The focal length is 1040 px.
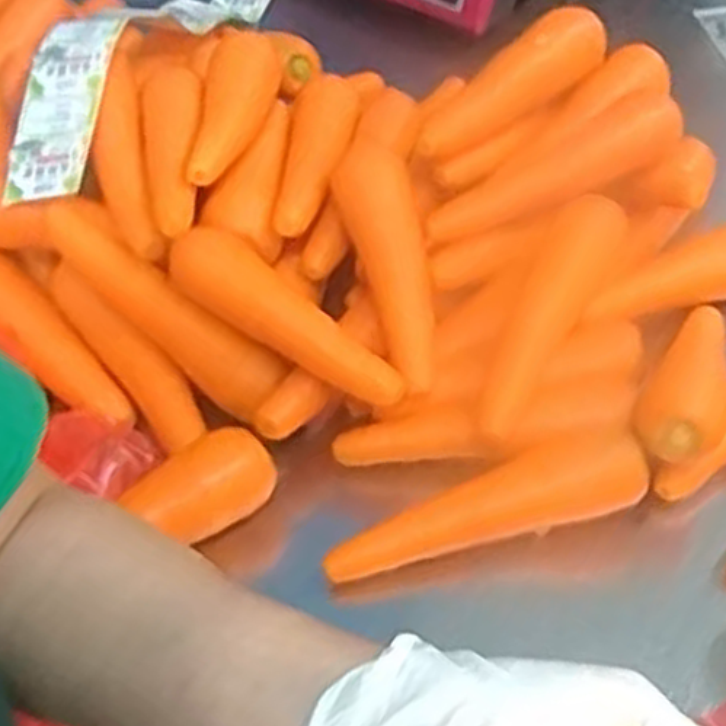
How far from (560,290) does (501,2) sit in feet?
1.490

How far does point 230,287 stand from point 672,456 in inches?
10.86

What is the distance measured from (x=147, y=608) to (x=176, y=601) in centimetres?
1.0

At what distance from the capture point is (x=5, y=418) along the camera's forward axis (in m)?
0.383

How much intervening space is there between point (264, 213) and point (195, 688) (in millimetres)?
385

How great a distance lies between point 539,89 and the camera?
0.716 meters

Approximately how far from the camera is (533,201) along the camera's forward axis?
65.7 cm

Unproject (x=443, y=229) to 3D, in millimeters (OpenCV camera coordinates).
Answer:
(52, -83, 657)

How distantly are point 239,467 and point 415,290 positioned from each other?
0.475ft

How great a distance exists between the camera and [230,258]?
635mm

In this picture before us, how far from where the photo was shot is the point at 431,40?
1.041m

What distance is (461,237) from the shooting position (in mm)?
653

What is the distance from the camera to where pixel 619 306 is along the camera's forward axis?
0.626 meters

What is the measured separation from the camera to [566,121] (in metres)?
0.695

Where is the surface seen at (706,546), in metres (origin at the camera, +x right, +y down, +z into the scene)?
(0.200, 0.107, 0.576)

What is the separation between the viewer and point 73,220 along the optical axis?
0.666m

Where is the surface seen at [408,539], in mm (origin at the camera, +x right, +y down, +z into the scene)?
(25, 95, 552)
